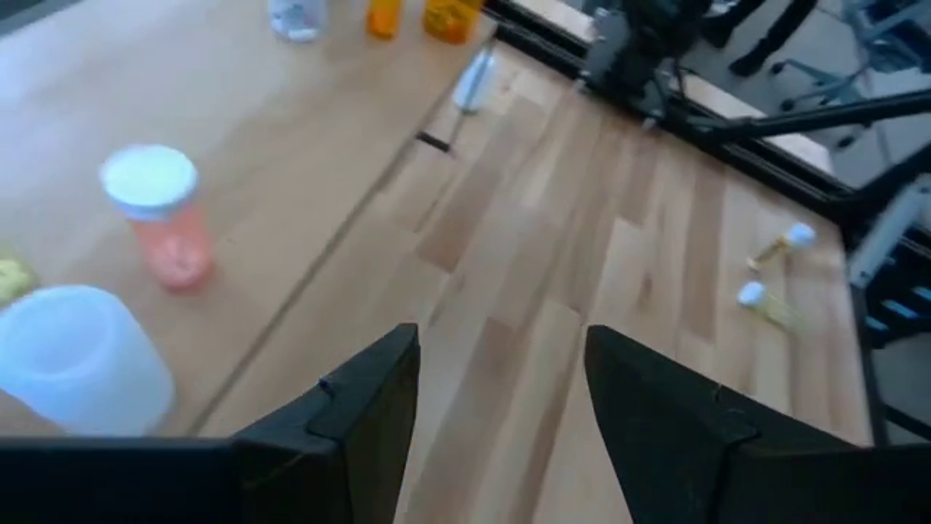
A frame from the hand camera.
gripper to the white cap at (147, 172) move?? left right up down fwd back
11.5 centimetres left, 3.2 centimetres up and 5.7 centimetres forward
gripper to the yellow bottle at (441, 22) move?? left right up down fwd back
3.1 centimetres left, 10.5 centimetres up and 28.2 centimetres forward
